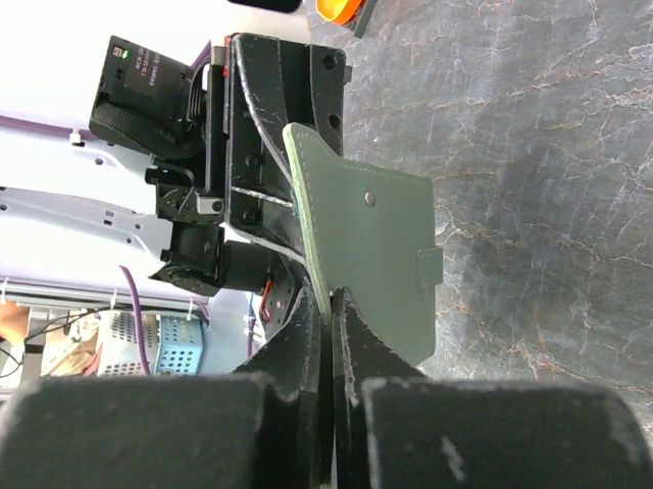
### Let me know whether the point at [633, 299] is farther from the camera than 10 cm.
yes

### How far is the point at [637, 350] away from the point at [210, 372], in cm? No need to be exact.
73 cm

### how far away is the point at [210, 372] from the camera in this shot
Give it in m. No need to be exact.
0.80 m

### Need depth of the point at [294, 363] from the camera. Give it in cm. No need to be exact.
8 cm

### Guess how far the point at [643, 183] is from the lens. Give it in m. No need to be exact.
0.18 m

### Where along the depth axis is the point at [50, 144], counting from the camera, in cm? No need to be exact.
32 cm

